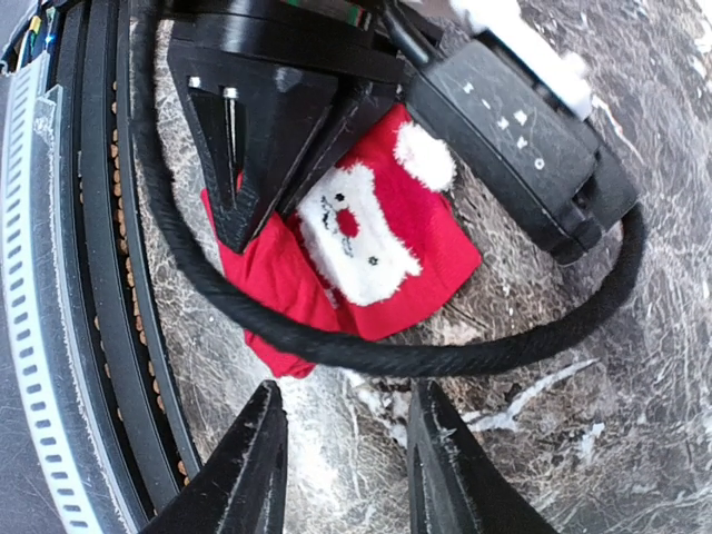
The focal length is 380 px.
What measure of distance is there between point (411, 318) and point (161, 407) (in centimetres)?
12.6

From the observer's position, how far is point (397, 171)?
14.4 centimetres

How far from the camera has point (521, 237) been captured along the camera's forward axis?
145 mm

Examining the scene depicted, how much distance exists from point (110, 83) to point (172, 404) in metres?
0.19

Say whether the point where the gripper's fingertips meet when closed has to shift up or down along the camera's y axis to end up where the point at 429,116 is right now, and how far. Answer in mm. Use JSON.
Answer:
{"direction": "up", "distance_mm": 62}

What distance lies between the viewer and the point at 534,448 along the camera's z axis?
0.13 metres

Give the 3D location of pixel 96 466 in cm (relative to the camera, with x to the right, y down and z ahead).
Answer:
(-13.3, 10.6, 15.5)

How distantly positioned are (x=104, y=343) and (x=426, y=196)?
0.17 meters

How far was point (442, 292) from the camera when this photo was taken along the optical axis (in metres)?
0.14

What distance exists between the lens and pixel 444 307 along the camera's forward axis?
0.15m

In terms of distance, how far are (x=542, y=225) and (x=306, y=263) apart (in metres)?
0.09

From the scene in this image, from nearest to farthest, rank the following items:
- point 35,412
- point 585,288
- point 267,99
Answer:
point 267,99, point 585,288, point 35,412

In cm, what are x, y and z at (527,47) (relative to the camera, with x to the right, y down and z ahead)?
(3.4, -4.1, 5.8)

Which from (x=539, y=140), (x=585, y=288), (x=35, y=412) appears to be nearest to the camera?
(x=539, y=140)

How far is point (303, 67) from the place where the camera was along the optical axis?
3.33 inches

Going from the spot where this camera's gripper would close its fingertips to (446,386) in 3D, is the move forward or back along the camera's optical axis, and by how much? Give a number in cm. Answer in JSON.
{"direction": "forward", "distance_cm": 6.2}

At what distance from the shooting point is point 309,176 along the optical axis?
0.13 metres

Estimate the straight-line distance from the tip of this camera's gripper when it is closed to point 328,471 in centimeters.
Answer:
8.6

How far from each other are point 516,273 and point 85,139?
0.24 meters

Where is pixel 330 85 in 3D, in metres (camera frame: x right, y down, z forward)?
(-0.004, -0.048, 0.093)

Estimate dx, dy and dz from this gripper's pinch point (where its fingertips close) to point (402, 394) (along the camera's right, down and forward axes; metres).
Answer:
(0.022, 0.020, 0.064)

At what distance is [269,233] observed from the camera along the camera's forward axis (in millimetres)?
136

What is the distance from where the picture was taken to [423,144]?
0.440ft

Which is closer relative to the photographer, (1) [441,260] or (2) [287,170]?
(2) [287,170]

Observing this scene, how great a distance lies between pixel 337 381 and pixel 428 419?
0.09m

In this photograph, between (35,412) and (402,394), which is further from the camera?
(35,412)

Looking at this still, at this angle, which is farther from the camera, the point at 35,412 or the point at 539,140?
the point at 35,412
